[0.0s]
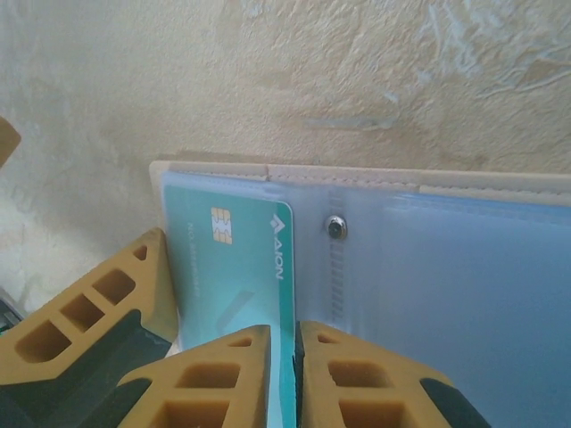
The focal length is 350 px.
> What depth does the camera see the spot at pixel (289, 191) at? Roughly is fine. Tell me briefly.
About 4 inches.
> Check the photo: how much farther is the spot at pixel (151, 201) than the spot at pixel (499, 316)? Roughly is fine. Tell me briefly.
3 inches.
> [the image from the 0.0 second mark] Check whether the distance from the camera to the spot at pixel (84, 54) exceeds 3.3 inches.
Yes
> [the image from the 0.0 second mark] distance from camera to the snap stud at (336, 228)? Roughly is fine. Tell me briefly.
About 4 inches.
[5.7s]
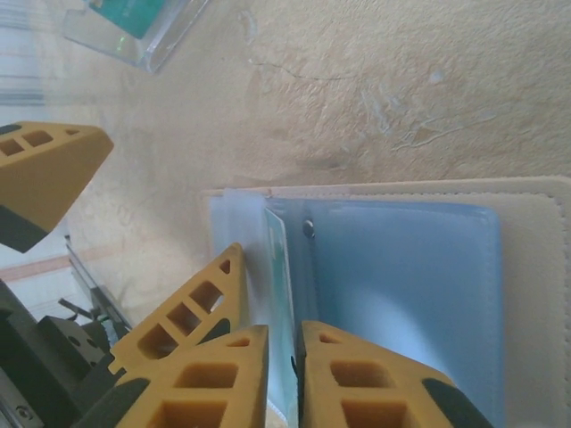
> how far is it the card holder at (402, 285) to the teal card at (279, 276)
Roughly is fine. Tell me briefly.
Roughly 2 inches.
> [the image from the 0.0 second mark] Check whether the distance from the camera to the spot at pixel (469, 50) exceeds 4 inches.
No
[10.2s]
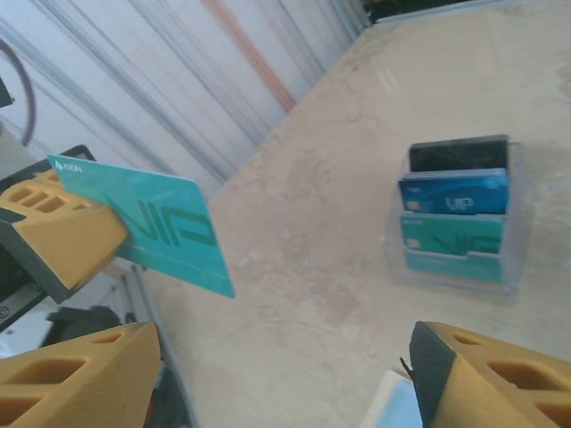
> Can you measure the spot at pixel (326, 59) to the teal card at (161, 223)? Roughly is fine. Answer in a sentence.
I'd say 31 inches.
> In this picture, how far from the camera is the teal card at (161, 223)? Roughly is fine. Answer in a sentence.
It's about 5 inches away.
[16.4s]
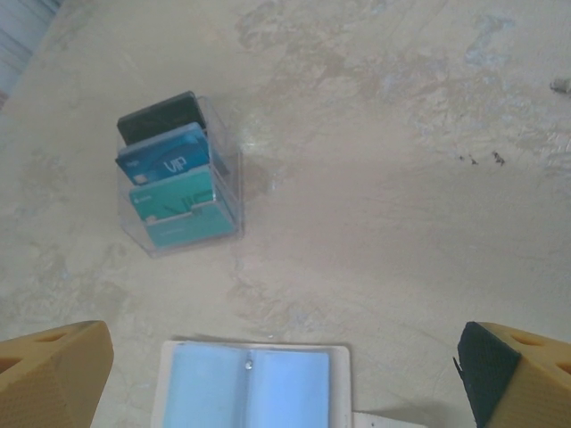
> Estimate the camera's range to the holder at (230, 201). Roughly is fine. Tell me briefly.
12 inches from the camera.
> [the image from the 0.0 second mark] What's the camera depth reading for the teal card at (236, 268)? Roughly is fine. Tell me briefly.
Estimated at 4 inches.
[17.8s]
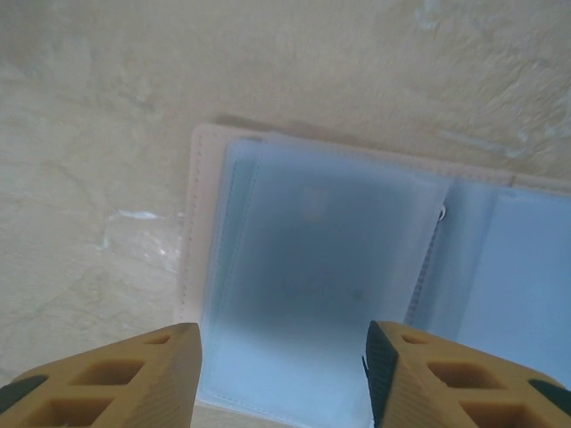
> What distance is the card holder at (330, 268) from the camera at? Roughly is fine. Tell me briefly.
5 inches, roughly.
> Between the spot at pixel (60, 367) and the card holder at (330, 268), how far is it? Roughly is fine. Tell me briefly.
Somewhere around 3 inches.
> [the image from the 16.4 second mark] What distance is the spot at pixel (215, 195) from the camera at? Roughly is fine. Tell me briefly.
Depth: 12 inches.
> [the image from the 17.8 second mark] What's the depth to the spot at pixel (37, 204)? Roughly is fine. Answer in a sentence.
The camera is 5 inches from the spot at pixel (37, 204).
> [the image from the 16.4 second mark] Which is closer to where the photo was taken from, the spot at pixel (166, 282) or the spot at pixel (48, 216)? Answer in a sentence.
The spot at pixel (166, 282) is closer to the camera.
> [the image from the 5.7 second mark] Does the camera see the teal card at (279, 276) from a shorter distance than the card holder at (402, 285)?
No
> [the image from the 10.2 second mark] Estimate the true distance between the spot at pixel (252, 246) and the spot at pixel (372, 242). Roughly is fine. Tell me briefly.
Estimated: 8 inches.
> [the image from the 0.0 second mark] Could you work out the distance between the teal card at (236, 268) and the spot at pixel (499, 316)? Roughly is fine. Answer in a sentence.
They're about 3 inches apart.
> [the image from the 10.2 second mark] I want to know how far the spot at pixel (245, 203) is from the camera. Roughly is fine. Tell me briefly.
About 24 inches.
